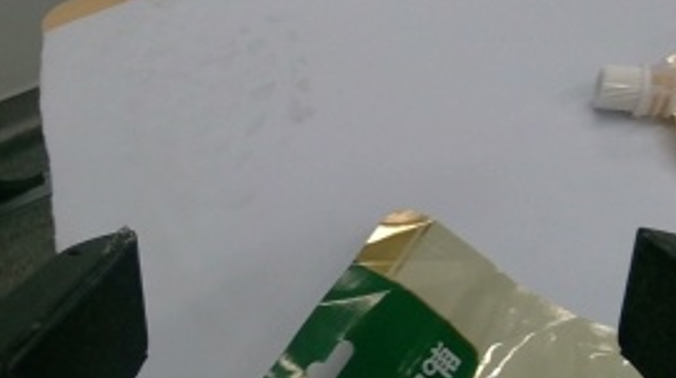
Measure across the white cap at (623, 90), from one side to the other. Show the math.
Real size ≈ 1.6 cm
Opposite edges: (621, 109), (627, 67)
Size in the image = sqrt((627 - 621)^2 + (109 - 67)^2) = 42 px
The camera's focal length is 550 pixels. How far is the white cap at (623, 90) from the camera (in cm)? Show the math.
Depth = focal length * real size / size in the image = 550 * 1.6 / 42 = 21.0 cm
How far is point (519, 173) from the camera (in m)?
0.211
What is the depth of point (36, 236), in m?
1.118
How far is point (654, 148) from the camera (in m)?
0.207
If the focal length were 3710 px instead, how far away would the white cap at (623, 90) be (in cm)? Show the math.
Depth = focal length * real size / size in the image = 3710 * 1.6 / 42 = 141.3 cm
